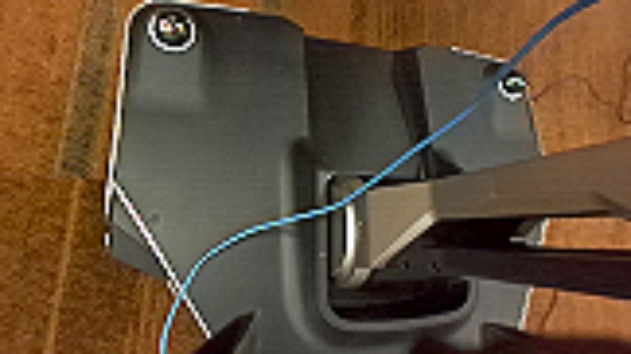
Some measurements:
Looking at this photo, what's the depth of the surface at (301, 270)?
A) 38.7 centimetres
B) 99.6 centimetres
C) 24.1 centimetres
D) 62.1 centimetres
A
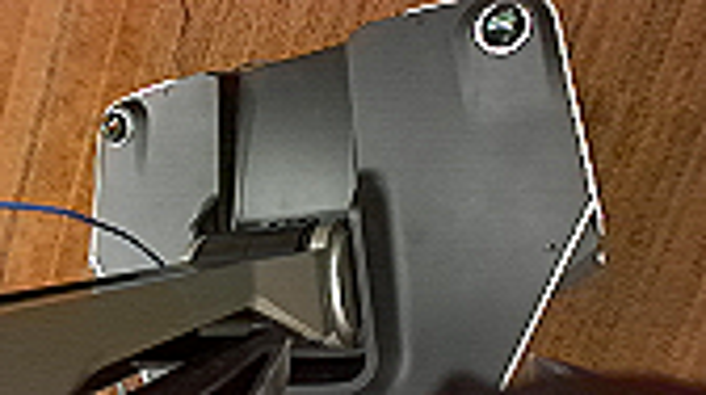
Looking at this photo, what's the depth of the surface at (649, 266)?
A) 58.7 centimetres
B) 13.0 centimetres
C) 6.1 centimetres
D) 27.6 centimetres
A
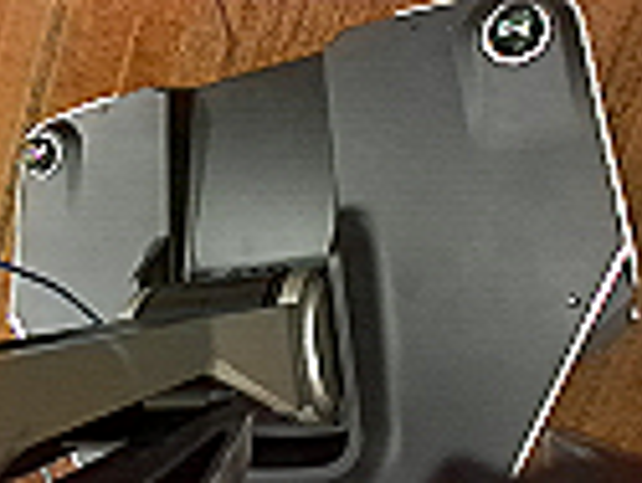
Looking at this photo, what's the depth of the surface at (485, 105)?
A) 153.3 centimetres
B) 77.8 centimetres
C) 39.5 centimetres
C
